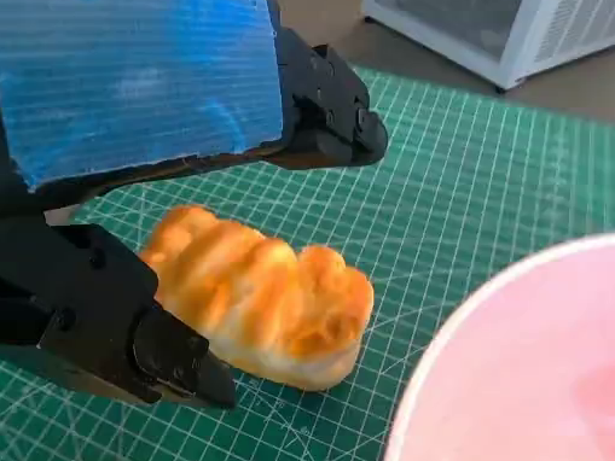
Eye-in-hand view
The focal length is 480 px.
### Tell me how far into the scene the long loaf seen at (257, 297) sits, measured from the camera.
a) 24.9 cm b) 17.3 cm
b)

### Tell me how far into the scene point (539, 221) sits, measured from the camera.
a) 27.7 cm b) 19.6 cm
a)

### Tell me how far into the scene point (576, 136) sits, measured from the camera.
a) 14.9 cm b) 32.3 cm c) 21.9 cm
b)

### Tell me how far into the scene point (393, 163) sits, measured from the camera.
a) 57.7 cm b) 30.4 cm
b)

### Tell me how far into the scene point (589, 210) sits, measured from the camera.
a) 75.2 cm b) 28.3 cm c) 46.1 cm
b)

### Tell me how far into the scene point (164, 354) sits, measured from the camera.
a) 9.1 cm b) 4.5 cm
a)

